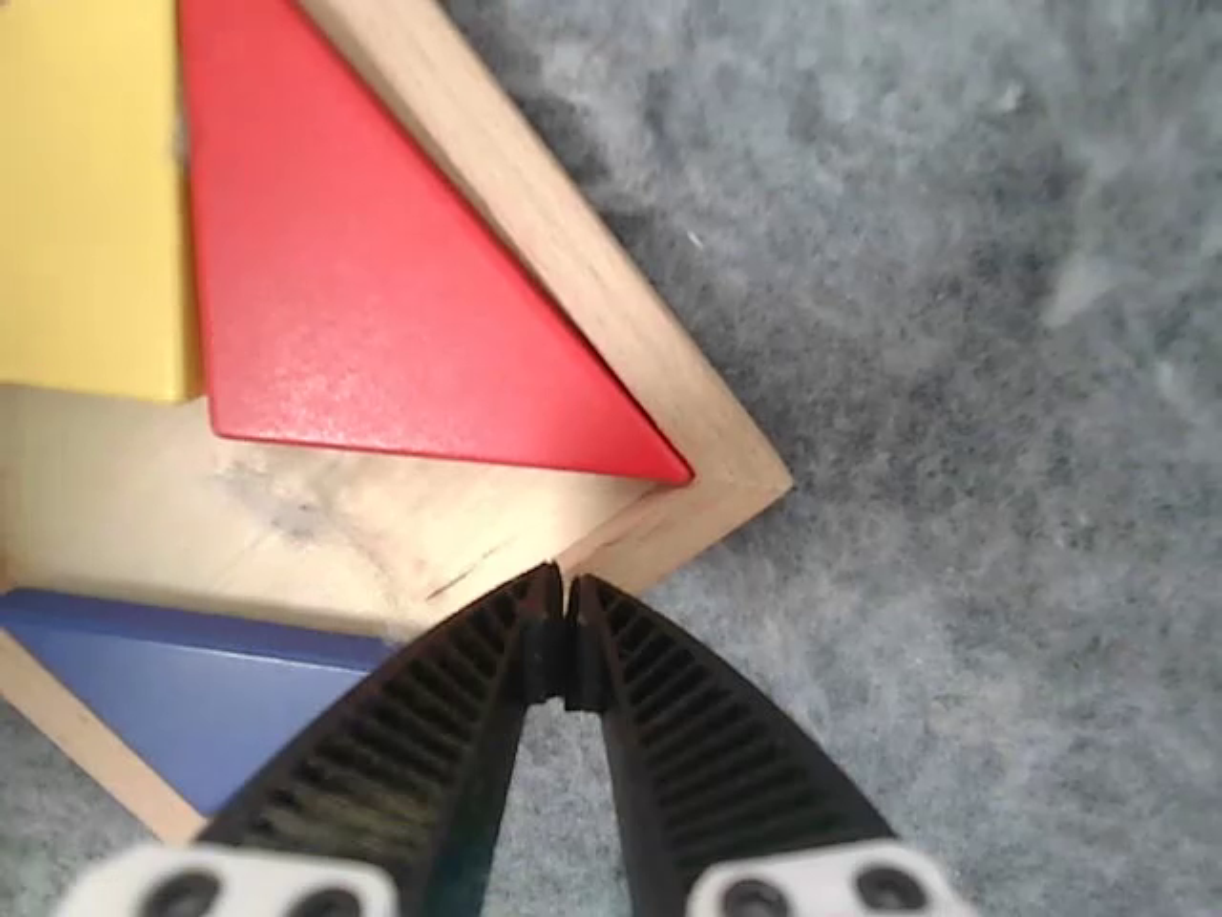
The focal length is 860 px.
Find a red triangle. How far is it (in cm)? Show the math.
Pixel: (365, 289)
Edge pixels: (214, 430), (470, 209)
Size in pixels = sqrt((470 - 214)^2 + (430 - 209)^2) = 338 px
Real size ≈ 4.8 cm
Distance = focal length * real size / size in pixels = 860 * 4.8 / 338 = 12.2 cm
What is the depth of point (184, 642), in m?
0.139
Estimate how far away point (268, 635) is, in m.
0.142
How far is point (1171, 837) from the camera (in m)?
0.148
